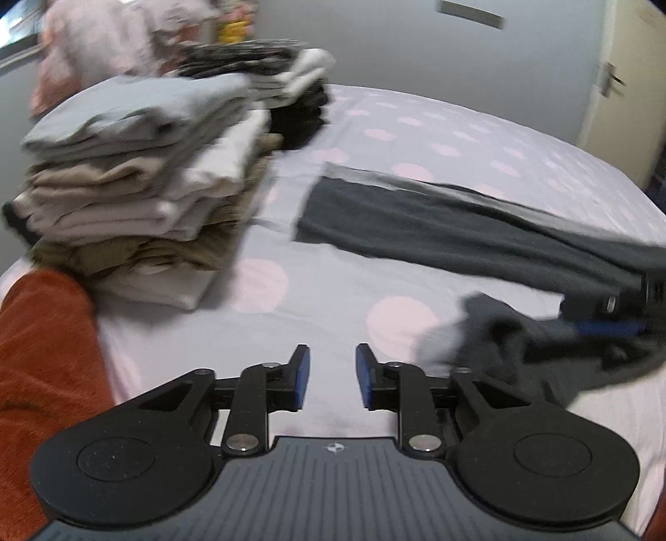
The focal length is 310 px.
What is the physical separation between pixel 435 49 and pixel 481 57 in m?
0.291

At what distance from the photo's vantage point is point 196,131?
0.720 feet

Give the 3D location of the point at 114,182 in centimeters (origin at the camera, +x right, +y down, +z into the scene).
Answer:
(-16.7, -7.3, 18.3)

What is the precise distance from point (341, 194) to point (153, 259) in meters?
0.261

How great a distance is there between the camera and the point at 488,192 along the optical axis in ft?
1.567

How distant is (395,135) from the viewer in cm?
63.1

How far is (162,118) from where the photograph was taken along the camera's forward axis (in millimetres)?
170

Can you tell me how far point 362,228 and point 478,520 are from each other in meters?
0.347

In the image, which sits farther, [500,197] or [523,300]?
[500,197]

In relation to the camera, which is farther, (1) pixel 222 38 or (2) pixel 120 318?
(1) pixel 222 38

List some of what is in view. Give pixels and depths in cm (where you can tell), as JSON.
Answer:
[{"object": "spotted bedsheet", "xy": [325, 291], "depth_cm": 29.9}, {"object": "door", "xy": [620, 83]}, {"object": "orange blanket", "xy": [46, 375]}]

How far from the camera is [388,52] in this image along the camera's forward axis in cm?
147.6

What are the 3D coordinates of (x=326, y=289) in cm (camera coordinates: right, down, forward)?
(-0.8, 1.1, 30.0)

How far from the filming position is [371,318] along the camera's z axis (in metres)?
0.279

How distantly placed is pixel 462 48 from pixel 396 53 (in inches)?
16.06

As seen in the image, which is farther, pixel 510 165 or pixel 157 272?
pixel 510 165

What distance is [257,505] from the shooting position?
0.139 ft

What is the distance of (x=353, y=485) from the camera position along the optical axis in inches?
1.91
